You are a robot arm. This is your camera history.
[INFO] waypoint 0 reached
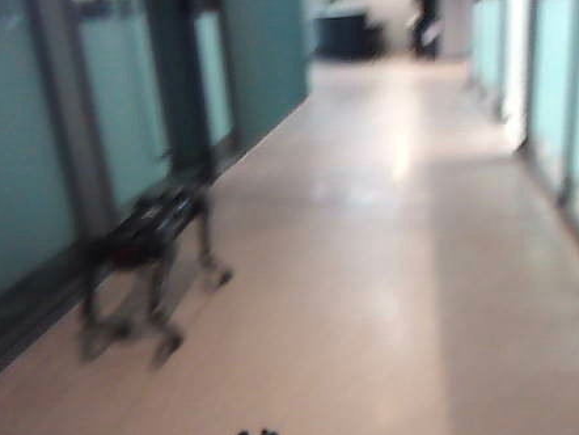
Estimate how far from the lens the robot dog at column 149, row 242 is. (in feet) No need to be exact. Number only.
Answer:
8
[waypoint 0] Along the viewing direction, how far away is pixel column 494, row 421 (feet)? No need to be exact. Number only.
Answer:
6
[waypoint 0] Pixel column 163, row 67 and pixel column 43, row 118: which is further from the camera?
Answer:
pixel column 163, row 67
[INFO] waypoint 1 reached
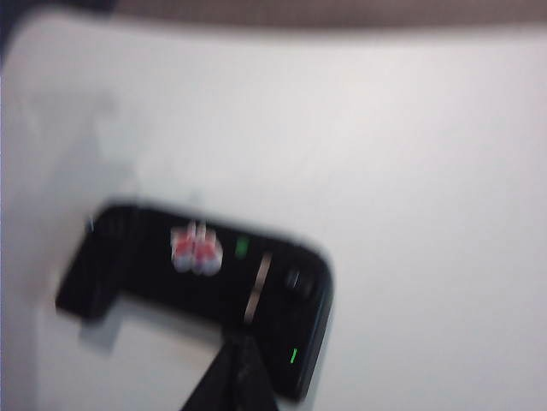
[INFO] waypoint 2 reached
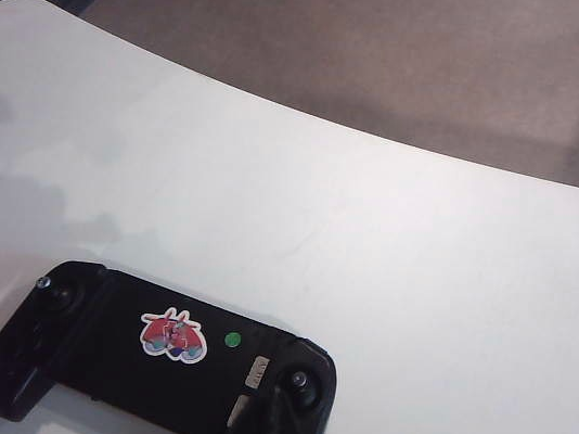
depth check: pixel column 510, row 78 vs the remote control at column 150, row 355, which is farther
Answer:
pixel column 510, row 78
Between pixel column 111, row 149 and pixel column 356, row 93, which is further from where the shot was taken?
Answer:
pixel column 356, row 93
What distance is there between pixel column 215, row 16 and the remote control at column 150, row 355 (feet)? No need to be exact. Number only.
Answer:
5
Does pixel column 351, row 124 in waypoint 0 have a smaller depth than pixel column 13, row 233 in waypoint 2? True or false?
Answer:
False.
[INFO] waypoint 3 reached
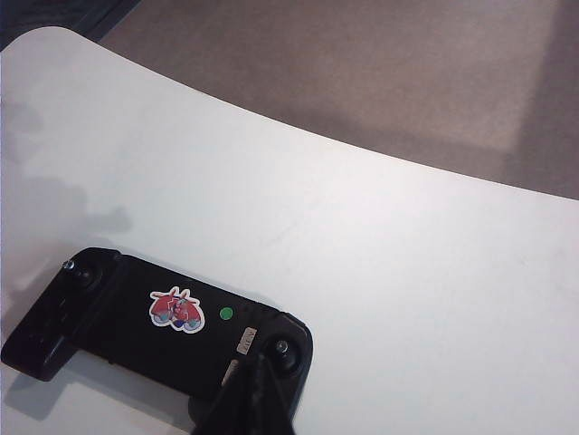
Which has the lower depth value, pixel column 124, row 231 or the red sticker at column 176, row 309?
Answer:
red sticker at column 176, row 309
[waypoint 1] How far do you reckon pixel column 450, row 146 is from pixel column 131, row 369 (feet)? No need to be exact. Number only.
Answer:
1
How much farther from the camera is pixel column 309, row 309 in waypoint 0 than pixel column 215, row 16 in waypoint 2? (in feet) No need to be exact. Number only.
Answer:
3
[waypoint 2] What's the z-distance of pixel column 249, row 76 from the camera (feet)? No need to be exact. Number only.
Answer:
5
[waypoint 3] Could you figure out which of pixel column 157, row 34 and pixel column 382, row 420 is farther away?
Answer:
pixel column 157, row 34
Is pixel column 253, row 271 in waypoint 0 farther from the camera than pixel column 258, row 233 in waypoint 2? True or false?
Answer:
True.
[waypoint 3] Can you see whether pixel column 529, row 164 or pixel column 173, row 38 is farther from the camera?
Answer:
pixel column 173, row 38
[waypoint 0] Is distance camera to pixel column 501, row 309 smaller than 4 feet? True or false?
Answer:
False.
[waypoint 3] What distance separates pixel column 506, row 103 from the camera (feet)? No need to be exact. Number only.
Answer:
5
